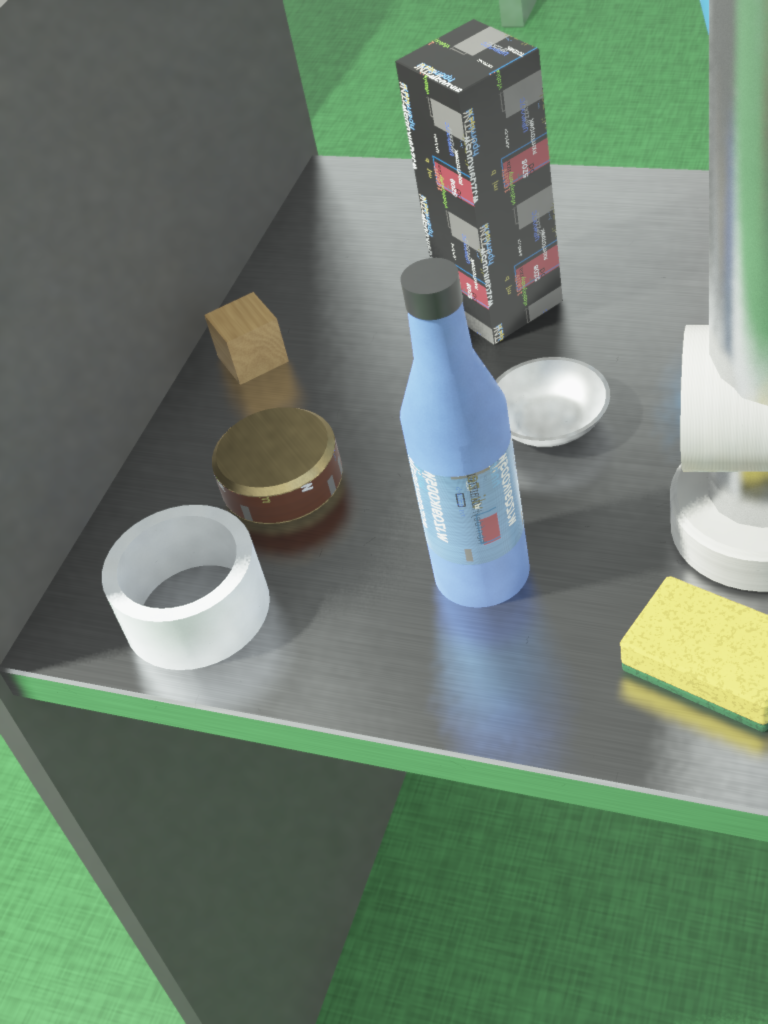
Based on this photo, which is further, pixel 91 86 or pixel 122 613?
pixel 91 86

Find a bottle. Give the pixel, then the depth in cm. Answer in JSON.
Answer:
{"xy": [460, 447], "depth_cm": 75.6}

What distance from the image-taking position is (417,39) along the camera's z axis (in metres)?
3.017

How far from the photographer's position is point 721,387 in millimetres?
749

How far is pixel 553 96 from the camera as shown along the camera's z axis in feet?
9.073

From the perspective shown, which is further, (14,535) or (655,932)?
(655,932)

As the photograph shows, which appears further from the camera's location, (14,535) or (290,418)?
(290,418)

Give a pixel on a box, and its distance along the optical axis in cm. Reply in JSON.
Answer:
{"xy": [485, 172], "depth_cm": 92.4}

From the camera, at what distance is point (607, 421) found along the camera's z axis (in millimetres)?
947

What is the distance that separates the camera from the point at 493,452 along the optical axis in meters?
0.768

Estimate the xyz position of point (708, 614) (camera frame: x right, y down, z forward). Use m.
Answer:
(0.184, 0.058, 0.788)

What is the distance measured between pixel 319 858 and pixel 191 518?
701 mm

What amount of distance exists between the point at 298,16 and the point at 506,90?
2.460m

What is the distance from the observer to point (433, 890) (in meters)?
1.619

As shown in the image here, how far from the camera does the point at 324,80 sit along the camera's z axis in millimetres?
2963

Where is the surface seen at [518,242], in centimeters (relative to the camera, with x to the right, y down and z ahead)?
(9.5, -19.0, 98.0)

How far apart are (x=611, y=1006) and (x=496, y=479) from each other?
2.995ft

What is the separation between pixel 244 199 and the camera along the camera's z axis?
3.705 feet

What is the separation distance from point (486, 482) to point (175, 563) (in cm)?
24.0
